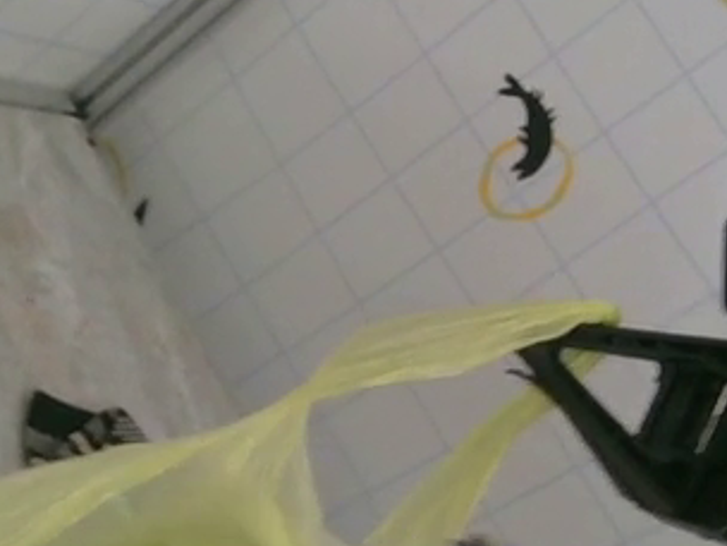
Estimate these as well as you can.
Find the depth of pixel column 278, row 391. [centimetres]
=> 85.5
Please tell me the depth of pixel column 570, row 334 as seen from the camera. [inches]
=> 13.0
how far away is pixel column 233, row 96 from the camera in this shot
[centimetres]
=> 85.6
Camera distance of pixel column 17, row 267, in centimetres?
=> 65.4
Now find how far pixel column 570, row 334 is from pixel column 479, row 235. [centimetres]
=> 45.5
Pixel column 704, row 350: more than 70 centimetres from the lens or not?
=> No.
